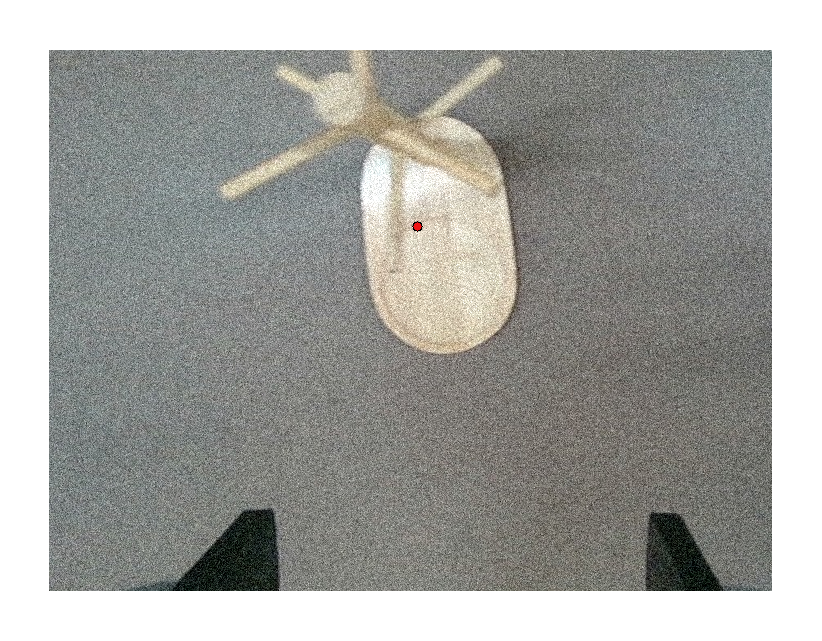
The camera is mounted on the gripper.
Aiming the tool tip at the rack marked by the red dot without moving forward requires 0.068m left and 0.104m up.
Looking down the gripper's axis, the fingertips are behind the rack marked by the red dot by 0.430m.
